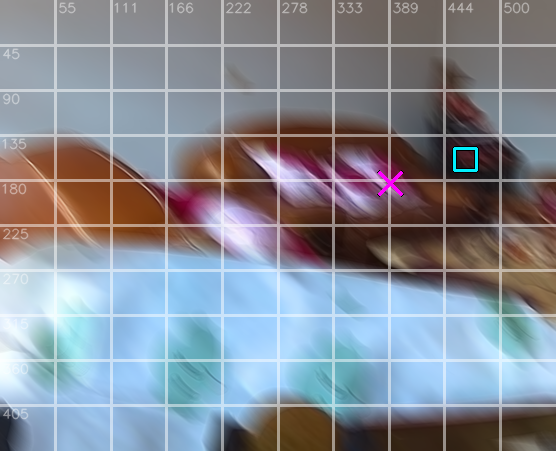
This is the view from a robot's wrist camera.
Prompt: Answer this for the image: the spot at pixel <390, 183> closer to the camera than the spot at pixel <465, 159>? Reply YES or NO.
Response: YES

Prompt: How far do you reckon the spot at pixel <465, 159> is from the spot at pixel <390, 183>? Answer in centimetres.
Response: 124.5 centimeters

